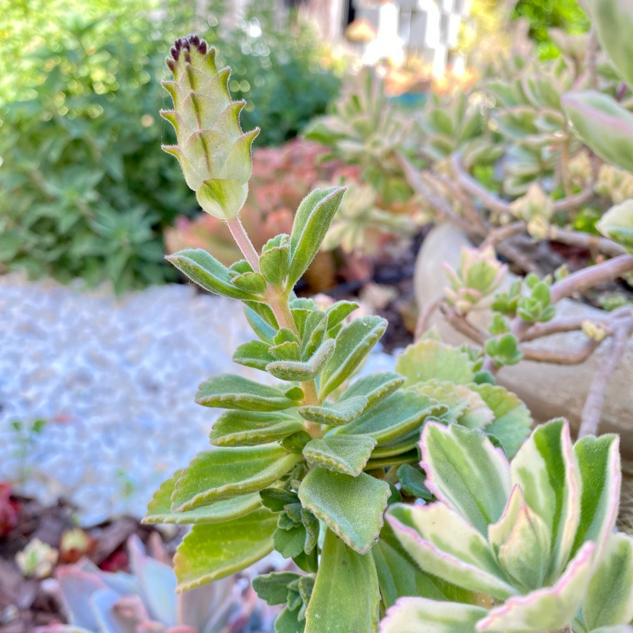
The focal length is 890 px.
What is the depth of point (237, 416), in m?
0.183
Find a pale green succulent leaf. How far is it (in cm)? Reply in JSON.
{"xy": [552, 486], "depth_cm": 16.0}
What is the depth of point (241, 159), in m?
0.166
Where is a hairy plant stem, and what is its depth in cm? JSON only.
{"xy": [278, 310], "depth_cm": 17.9}
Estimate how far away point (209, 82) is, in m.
0.161
